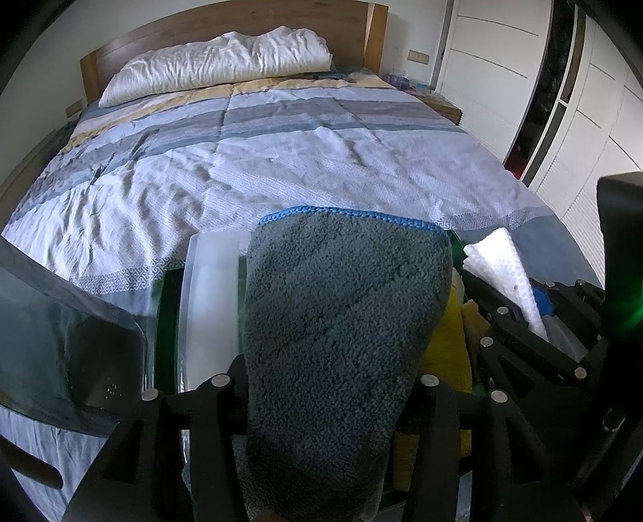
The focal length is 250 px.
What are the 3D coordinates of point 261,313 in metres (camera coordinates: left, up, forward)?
(0.021, -0.013, 0.080)

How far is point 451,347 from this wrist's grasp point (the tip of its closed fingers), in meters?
0.10

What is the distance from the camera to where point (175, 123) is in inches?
20.50

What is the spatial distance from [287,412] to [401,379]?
3.7 cm

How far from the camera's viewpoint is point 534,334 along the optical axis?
93mm

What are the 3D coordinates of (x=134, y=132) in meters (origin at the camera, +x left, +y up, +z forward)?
(0.601, 0.446, 0.516)

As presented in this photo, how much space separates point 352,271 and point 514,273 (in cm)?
12.2

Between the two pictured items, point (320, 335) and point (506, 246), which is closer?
point (320, 335)

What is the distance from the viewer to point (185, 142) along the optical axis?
430mm

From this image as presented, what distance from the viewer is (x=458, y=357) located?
15.4 cm

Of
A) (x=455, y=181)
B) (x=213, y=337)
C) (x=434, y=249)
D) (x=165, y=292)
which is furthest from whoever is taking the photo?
(x=455, y=181)

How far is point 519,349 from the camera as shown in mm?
94

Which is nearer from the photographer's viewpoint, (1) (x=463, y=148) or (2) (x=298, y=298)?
(2) (x=298, y=298)

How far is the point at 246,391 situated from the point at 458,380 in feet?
0.46

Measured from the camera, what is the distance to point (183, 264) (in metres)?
0.24

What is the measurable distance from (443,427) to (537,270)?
35.6 centimetres

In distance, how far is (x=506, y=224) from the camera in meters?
0.32

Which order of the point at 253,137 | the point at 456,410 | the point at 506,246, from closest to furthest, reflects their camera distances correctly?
the point at 456,410 < the point at 506,246 < the point at 253,137

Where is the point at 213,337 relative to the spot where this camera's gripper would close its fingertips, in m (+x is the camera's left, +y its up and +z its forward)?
(0.080, -0.011, 0.033)

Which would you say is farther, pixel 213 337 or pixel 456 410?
pixel 213 337

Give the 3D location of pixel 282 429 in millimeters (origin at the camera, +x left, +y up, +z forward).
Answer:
(13, -49, 66)

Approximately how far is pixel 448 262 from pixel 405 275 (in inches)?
0.75

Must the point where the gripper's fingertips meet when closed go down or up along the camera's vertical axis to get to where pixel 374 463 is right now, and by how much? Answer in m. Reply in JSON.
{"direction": "down", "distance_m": 0.029}

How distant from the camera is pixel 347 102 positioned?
0.60m

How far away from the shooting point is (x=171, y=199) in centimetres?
30.7

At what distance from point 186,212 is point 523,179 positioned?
1553 millimetres

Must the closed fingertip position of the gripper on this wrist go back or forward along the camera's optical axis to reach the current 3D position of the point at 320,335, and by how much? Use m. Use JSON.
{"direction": "back", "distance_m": 0.055}
